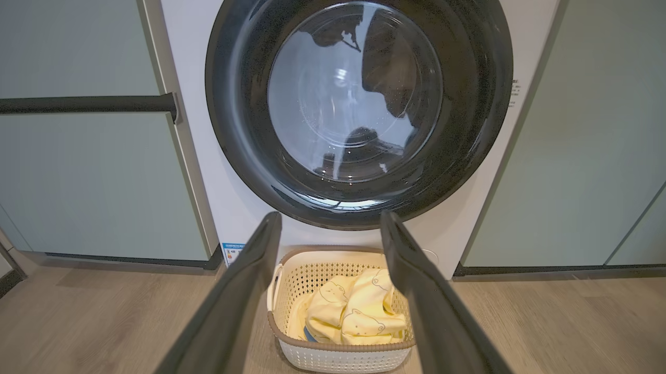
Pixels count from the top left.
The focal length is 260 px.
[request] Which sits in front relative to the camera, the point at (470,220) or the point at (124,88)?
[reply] point at (124,88)
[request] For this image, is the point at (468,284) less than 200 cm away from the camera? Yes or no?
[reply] Yes.
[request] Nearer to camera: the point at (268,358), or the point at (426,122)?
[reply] point at (426,122)
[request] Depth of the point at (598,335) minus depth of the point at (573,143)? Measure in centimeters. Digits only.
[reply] 11.4
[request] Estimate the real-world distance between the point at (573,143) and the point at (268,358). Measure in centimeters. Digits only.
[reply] 75.9
